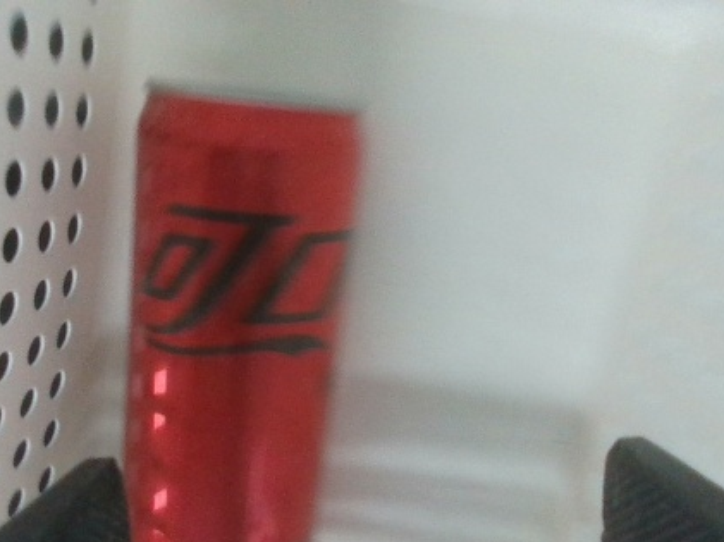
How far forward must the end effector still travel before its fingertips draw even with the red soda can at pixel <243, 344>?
3.3 in
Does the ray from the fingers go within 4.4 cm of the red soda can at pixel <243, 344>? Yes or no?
Yes
